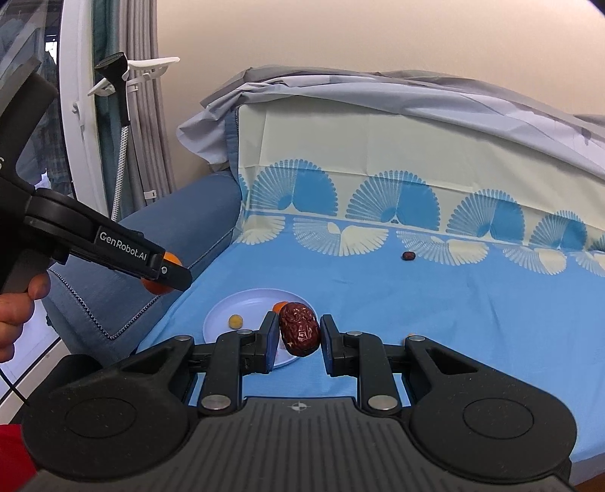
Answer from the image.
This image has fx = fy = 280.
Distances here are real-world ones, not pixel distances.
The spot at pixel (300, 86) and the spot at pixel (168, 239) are 0.57 m apart.
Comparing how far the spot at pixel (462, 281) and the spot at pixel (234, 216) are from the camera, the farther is the spot at pixel (234, 216).
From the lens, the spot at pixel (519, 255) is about 0.63 m away.
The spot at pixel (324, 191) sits 0.80 m from the camera.
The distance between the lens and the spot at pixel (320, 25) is 0.73 m.
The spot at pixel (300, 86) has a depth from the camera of 0.73 m.
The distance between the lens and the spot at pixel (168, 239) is 0.54 m.
